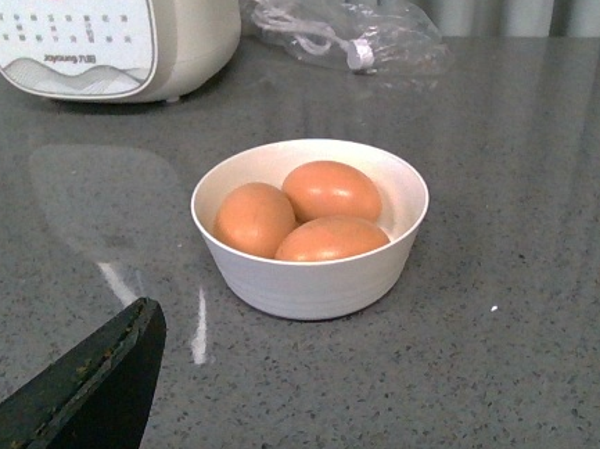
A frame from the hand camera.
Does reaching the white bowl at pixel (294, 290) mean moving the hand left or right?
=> Left.
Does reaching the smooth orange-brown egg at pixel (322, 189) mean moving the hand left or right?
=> Left.
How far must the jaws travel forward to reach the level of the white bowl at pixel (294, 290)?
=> 11.1 centimeters.
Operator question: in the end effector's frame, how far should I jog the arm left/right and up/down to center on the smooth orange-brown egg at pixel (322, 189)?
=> 1.5 centimeters to the left, 7.9 centimeters down.
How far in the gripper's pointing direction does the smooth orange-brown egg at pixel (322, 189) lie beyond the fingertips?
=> 18.2 centimeters.
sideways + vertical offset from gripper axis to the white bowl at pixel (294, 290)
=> 2.6 centimeters to the left, 8.9 centimeters down.
